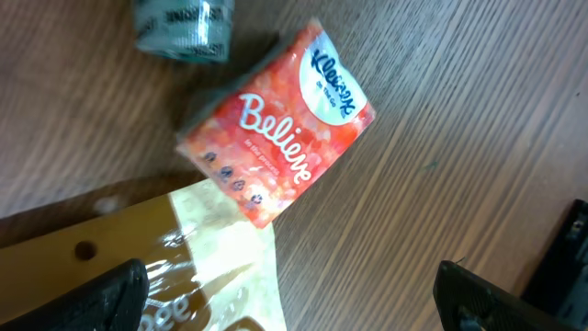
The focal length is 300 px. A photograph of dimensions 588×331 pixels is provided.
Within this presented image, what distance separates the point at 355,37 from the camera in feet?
0.50

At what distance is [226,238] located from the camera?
0.15 m

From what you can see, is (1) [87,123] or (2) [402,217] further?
(2) [402,217]

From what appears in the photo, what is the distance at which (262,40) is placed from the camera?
135 mm

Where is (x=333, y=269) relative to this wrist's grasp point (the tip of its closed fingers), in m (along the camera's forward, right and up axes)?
(0.089, 0.026, -0.030)

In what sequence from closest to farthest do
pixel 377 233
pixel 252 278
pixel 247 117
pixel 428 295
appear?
pixel 247 117, pixel 252 278, pixel 377 233, pixel 428 295

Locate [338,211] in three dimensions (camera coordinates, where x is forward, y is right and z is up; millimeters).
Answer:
(174, 28, -27)

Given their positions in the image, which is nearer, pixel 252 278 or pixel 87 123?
pixel 87 123

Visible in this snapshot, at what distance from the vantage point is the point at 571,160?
0.822ft

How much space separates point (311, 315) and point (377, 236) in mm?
65

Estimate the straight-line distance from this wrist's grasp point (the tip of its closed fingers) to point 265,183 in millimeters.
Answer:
37

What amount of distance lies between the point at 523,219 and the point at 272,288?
8.64 inches

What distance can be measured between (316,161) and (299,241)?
0.06m

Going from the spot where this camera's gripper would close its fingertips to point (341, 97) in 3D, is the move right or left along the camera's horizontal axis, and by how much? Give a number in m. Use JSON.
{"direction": "right", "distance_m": 0.021}

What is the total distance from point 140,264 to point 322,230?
10.5 centimetres

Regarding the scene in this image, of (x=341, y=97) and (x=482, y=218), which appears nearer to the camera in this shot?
(x=341, y=97)

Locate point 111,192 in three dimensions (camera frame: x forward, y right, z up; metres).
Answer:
(0.127, -0.077, -0.012)

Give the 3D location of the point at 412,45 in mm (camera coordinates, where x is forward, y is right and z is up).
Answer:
(165, 68, 66)

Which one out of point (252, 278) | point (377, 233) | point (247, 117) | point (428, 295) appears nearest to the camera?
point (247, 117)

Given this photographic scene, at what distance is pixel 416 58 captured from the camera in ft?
0.55

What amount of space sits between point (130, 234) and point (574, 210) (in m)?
0.36

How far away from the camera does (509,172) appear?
0.22 m

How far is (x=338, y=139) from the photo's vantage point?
0.13 metres

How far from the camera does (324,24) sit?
144 mm

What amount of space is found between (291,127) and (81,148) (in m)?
0.09

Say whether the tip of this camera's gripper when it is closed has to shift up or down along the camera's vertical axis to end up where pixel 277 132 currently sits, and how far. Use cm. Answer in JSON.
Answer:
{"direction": "up", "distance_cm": 4.7}

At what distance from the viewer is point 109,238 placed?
12.1 centimetres
